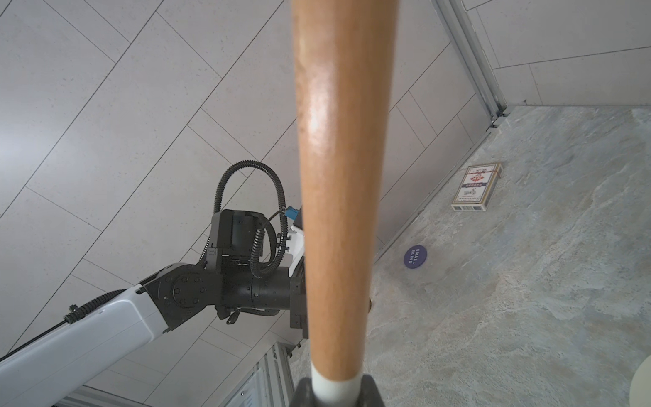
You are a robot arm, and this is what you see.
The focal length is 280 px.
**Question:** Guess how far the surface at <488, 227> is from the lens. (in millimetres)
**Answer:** 463 millimetres

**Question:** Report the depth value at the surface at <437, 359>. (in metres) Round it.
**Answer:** 0.39 metres

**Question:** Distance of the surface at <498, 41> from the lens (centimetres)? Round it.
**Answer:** 53 centimetres

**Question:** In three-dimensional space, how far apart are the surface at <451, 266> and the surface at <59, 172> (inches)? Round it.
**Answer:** 27 inches

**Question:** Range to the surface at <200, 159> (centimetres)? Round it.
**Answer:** 54 centimetres

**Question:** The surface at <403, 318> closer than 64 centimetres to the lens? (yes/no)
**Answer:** Yes

